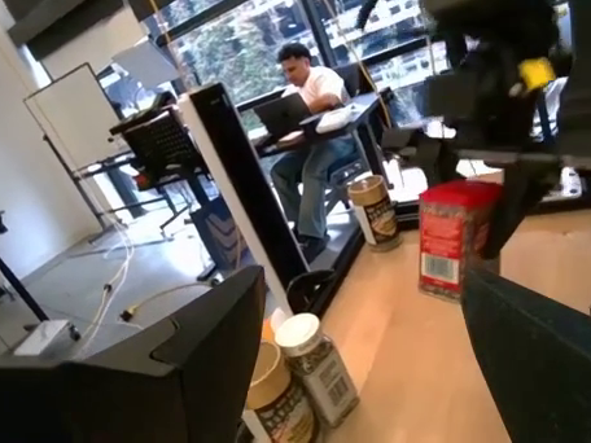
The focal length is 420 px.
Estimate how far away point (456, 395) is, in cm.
39.3
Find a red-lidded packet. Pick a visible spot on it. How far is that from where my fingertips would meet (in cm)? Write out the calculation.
Where the fingertips would meet: at (352, 287), depth ~ 11.0 cm
Red-lidded packet: at (458, 202), depth ~ 29.2 cm
Ahead = object depth - fingertip depth = 29.2 - 11.0 = 18.2 cm
Right of the fingertips ~ 9.1 cm
Down from the fingertips ~ -2.7 cm
Distance = sqrt(ahead**2 + right**2 + down**2) = sqrt(18.2**2 + 9.1**2 + (-2.7)**2) = 20.5 cm
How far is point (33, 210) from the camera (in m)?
3.927
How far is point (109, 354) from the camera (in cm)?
6.2
